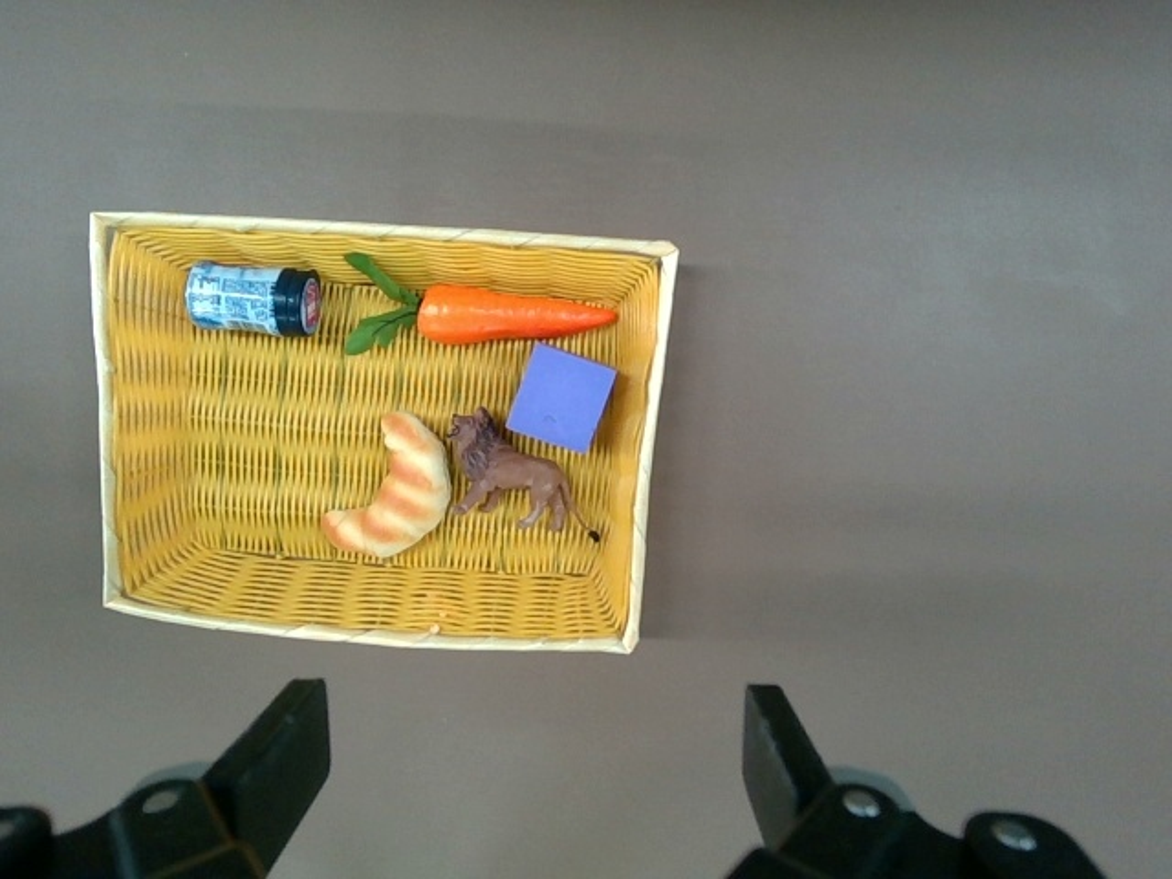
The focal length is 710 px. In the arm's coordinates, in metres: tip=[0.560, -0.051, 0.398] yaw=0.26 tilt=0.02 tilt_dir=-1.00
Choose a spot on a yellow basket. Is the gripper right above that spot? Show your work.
Yellow basket: pixel (645, 442)
Where the gripper would land: (569, 454)
Offset right in the picture ≈ 0.053 m
Offset up in the picture ≈ 0.017 m
Picture right, in the arm's axes = (cos(yaw), sin(yaw)) = (cos(0.26), sin(0.26)) = (0.966, 0.257)
Picture up, in the arm's axes = (-sin(yaw), cos(yaw)) = (-0.257, 0.966)
Move = offset right × picture right + offset up × picture up = 0.053 × (0.966, 0.257) + 0.017 × (-0.257, 0.966) = (0.047, 0.030) m
New position = tip + move = (0.560, -0.051) + (0.047, 0.030) = (0.607, -0.021) m
Length of the move = √(0.047² + 0.030²) = 0.056 m
Lined up (within 0.02 m)? 0.056 ≥ 0.02, so no
